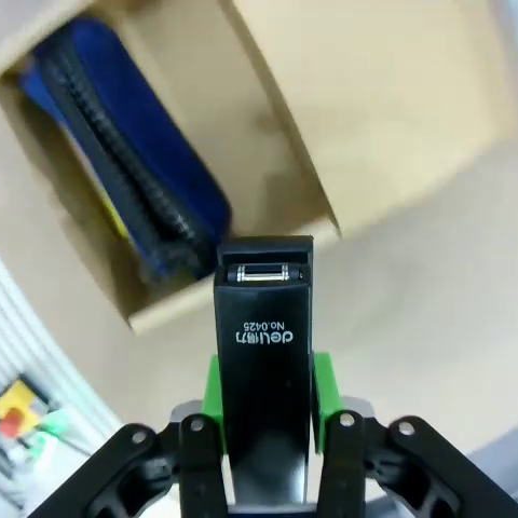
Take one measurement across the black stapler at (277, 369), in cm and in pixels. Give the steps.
True span: about 2.6 cm
Endpoints: (220, 371), (313, 369)
Span in the image = sqrt((313 - 220)^2 + (371 - 369)^2) = 93 px
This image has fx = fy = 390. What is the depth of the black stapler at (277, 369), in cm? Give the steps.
Depth = focal length * true span / span in the image = 390 * 2.6 / 93 = 10.9 cm
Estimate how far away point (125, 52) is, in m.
0.267
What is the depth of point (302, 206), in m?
0.352
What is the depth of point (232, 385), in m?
0.107
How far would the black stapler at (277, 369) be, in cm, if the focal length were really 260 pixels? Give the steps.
Depth = focal length * true span / span in the image = 260 * 2.6 / 93 = 7.3 cm
